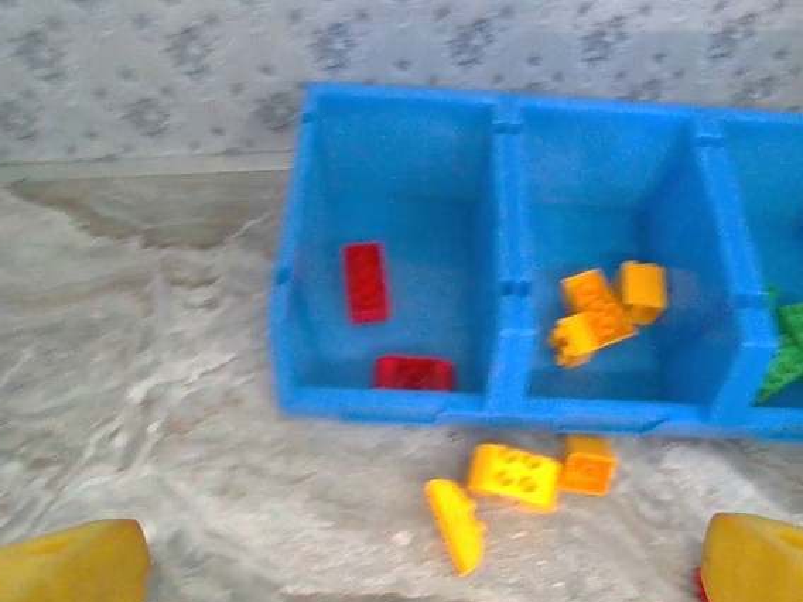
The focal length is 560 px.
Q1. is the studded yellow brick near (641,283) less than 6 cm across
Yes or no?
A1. Yes

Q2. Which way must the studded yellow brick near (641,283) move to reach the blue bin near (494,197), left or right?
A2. left

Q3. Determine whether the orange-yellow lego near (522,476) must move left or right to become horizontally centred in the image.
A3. left

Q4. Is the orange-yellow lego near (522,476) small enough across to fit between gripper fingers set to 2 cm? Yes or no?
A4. No

